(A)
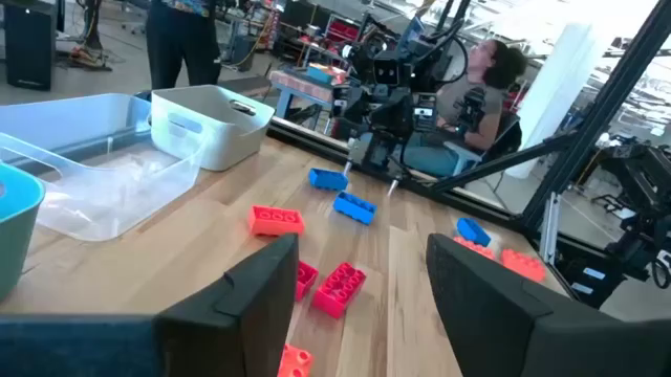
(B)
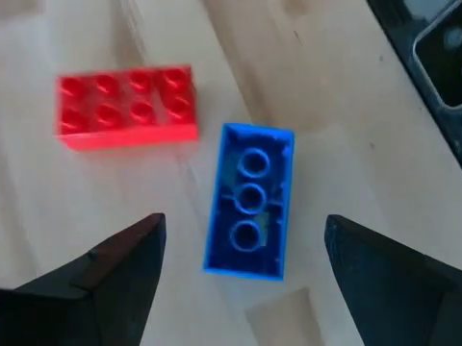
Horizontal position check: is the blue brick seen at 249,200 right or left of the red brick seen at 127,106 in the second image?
Right
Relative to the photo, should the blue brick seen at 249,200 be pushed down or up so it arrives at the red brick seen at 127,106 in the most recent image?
Up
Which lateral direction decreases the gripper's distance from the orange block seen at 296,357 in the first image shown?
Left
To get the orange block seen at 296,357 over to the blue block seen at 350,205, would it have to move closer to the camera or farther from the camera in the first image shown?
Farther
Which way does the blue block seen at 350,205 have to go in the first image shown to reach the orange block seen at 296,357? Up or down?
Down
